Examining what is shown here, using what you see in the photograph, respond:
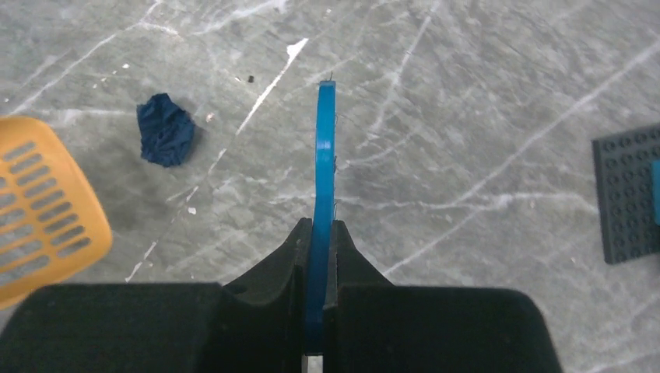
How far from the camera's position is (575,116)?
31.4cm

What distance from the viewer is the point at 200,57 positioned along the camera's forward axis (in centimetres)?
27.4

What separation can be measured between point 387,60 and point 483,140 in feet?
0.375

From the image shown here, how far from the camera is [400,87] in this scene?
0.964 ft

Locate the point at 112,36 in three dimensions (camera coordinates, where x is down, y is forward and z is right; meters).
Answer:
(-0.118, 0.265, -0.178)

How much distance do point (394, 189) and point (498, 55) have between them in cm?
15.1

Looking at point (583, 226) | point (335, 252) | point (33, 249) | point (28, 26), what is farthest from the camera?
point (583, 226)

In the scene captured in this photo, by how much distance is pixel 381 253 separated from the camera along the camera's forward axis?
0.315 meters

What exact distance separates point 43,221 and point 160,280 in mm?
133

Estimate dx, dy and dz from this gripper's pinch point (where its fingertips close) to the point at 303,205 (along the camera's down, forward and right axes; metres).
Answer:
(0.000, 0.151, -0.023)

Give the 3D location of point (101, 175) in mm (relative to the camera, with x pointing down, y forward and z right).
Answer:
(-8, 280, -196)

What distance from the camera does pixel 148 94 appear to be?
0.901 ft

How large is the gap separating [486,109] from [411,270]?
16.3 centimetres

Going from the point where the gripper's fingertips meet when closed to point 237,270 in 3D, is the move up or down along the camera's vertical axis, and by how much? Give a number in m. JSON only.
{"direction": "down", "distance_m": 0.059}

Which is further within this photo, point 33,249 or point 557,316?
point 557,316

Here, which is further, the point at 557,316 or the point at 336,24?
the point at 557,316

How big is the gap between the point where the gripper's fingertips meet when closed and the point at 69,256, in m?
0.151

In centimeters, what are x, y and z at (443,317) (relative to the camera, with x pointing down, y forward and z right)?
(1.3, 3.2, 1.0)

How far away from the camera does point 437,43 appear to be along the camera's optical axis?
0.292 metres

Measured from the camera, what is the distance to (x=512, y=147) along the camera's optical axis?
12.29 inches

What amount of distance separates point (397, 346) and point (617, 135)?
15.28 inches

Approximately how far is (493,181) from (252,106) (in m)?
0.228

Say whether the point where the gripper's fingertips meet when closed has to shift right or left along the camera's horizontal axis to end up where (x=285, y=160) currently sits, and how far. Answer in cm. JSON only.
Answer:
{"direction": "left", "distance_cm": 3.8}

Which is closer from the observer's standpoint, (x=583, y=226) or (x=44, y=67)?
(x=44, y=67)

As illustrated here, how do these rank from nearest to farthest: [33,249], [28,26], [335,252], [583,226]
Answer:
[335,252] → [33,249] → [28,26] → [583,226]

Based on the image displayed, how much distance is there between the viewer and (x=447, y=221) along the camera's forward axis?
317 millimetres

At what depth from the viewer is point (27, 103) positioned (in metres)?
0.267
